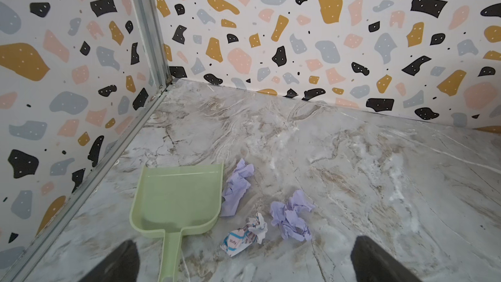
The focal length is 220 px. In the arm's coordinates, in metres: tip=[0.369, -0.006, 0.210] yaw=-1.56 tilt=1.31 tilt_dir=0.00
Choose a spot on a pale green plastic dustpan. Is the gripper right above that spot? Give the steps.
Pale green plastic dustpan: pixel (175, 207)
Going straight down, the gripper lands: below the image
Error right in the image ≈ -0.089 m
Error up in the image ≈ 0.132 m
Image right, in the arm's axes = (cos(yaw), sin(yaw)) = (cos(-1.56), sin(-1.56)) = (0.011, -1.000)
Image up, in the arm's axes = (-sin(yaw), cos(yaw)) = (1.000, 0.011)
Move = error right * image right + error up * image up = -0.089 * (0.011, -1.000) + 0.132 * (1.000, 0.011) = (0.131, 0.090) m
New position = tip + move = (0.369, -0.006) + (0.131, 0.090) = (0.500, 0.084) m
Length of the move = sqrt(0.131^2 + 0.090^2) = 0.159 m
Lined up (within 0.02 m)? 0.159 >= 0.02, so no
